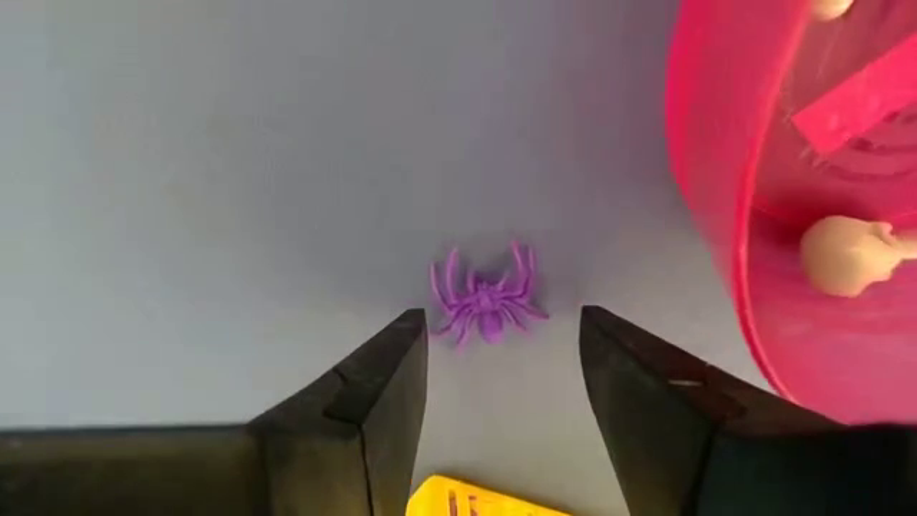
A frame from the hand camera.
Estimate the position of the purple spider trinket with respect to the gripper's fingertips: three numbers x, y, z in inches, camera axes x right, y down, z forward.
(-0.1, -0.3, 0.2)
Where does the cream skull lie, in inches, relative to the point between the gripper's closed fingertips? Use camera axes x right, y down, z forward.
(2.7, -0.7, -0.6)
